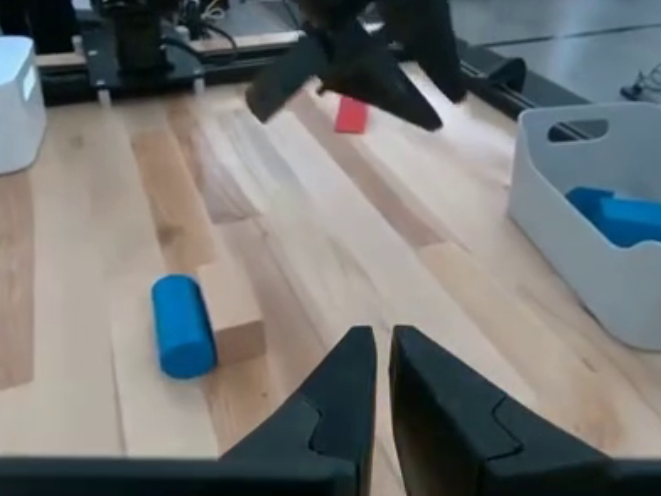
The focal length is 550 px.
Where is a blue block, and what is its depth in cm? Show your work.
Position in the image: (181, 319)
Endpoints: (155, 329), (208, 323)
Apparent size = √((208 − 155)² + (329 − 323)²) = 53 px
True size ≈ 3.0 cm
Depth = focal length × true size / apparent size = 550 × 3.0 / 53 = 31.1 cm
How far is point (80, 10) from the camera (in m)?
0.908
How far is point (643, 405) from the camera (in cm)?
30.8
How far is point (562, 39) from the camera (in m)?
3.696
